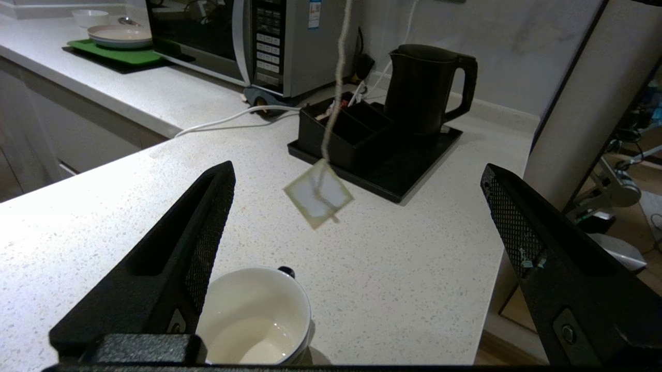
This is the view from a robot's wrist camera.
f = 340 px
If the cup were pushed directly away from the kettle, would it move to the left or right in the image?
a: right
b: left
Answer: b
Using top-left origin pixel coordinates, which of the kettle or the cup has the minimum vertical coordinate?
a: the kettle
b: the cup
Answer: a
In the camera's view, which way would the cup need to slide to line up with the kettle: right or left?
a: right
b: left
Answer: a
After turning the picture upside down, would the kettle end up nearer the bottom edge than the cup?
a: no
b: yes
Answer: b
